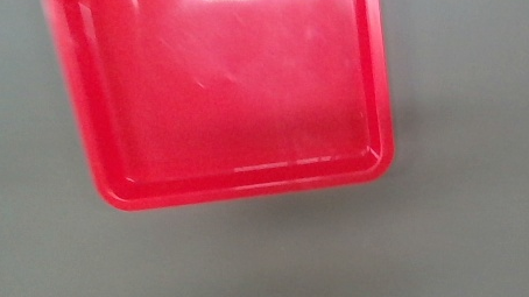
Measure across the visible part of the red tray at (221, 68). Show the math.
Real span ≈ 33.1 cm
Edge pixels: (69, 91), (384, 48)
Span in pixels = √((384 − 69)² + (91 − 48)²) = 318 px
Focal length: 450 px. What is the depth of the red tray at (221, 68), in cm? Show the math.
Depth = focal length × real span / span in pixels = 450 × 33.1 / 318 = 46.8 cm
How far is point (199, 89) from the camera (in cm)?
50.2
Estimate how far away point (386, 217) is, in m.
0.549
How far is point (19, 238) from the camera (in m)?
0.559
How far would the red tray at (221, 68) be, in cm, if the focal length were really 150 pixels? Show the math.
Depth = focal length × real span / span in pixels = 150 × 33.1 / 318 = 15.6 cm
